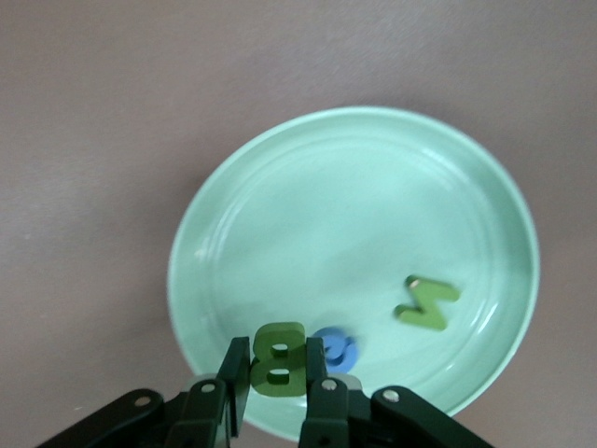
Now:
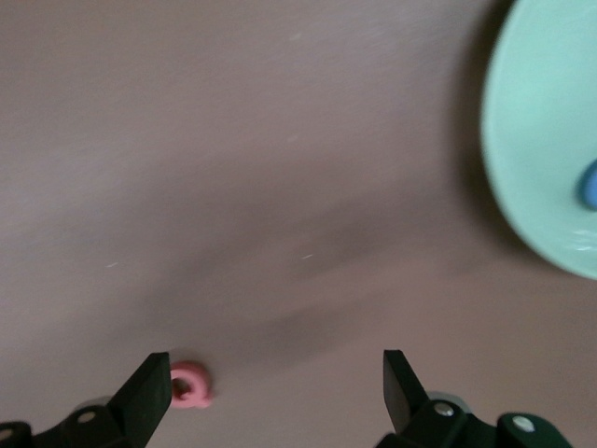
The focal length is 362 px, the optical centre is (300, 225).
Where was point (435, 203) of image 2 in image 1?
[184, 365]
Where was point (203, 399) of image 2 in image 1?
out of view
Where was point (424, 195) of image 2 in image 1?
[173, 359]
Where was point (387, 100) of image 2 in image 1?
[122, 284]
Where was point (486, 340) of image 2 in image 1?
out of view
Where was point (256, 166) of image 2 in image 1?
[16, 337]
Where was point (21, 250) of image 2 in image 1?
out of view
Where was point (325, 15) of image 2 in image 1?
[52, 218]
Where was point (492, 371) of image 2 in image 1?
out of view
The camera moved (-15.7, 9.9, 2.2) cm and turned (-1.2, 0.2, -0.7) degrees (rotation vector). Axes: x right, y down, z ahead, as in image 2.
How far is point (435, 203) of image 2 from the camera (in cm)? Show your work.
Match in image 1: (184, 365)
Lens distortion: small
Without the rotation = (184, 365) rotated by (1.2, -0.2, 0.7) degrees = (182, 355)
Shift in x = 182 - 435 = -253 px
Pixels from centre = 182 - 300 = -118 px
Depth = (focal length * move right - pixels from centre * move ahead) / shift = (362 * (-15.7) - (-118) * 2.2) / (-253) = (-5683.4 - (-259.6)) / (-253) = -5423.8 / (-253) = 21.4 cm
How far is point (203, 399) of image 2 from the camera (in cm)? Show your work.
Match in image 1: out of view, so can't triangulate
Depth by eye: about 24.9 cm
